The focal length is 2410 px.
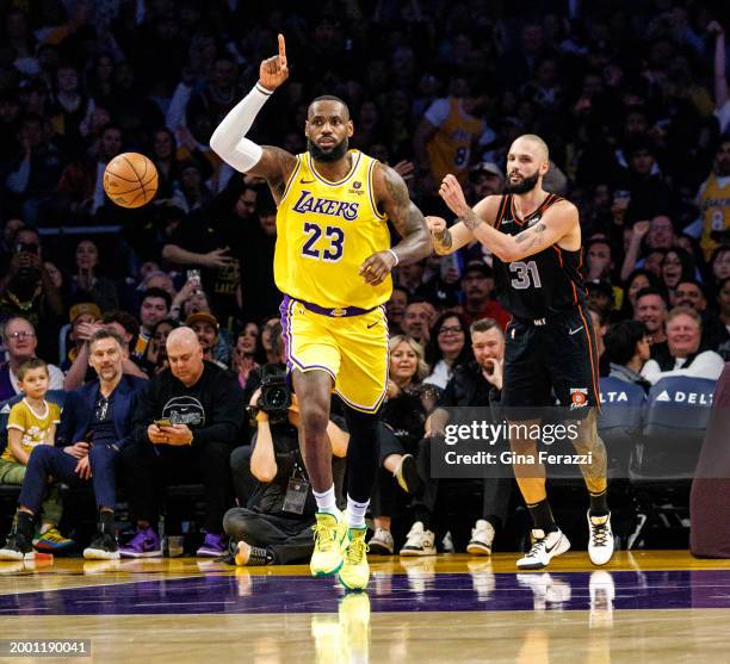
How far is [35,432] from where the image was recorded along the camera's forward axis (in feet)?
57.2

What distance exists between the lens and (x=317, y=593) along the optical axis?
10599mm

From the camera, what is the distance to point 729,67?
22962 mm

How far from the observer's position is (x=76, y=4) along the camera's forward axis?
84.7 feet

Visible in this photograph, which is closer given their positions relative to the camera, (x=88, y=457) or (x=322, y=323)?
(x=322, y=323)

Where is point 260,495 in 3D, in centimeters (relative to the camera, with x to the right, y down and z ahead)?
(-65, 102, 1503)

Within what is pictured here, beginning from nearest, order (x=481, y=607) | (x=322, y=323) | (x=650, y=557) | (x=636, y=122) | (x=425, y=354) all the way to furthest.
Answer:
(x=481, y=607) < (x=322, y=323) < (x=650, y=557) < (x=425, y=354) < (x=636, y=122)

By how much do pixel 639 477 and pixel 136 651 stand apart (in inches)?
330

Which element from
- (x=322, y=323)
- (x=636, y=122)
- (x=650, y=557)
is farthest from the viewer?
(x=636, y=122)

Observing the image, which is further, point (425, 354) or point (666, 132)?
point (666, 132)

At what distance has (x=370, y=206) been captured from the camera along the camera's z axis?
11252mm

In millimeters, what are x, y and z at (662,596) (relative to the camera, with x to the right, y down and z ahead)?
(1199, 1067, 9697)

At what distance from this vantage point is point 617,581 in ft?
36.3

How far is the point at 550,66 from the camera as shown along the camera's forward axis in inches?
917

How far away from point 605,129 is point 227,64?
3.96m

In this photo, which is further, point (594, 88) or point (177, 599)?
point (594, 88)

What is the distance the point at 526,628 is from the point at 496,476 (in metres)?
7.49

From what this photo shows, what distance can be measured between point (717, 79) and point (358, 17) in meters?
4.23

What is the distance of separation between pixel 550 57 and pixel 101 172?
451cm

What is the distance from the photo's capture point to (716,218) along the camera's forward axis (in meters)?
20.6

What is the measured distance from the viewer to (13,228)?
21.9 m

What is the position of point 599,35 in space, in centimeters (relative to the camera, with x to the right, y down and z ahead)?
(231, -293, 2373)

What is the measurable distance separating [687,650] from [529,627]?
1.13 meters
